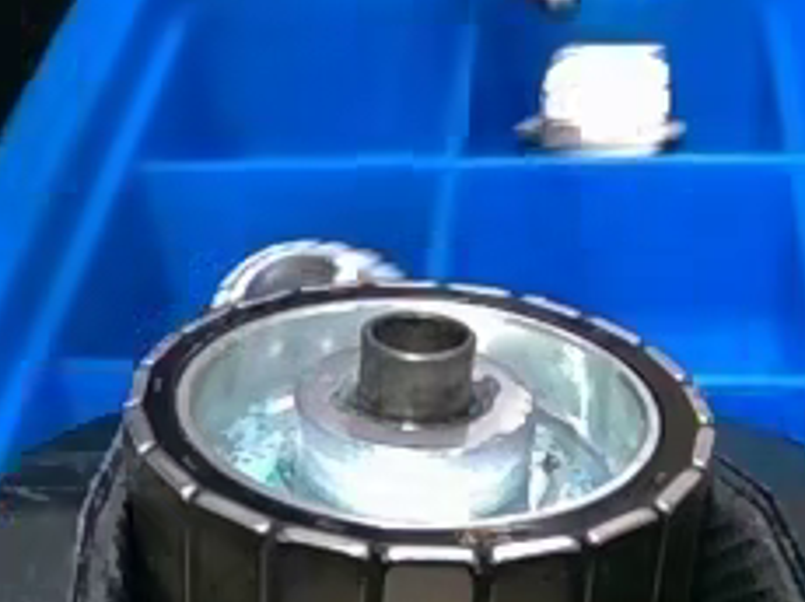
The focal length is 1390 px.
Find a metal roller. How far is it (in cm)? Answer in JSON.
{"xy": [421, 498], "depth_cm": 7.9}
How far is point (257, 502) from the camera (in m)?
0.08
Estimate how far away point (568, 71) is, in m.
0.23
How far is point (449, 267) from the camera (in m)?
0.22
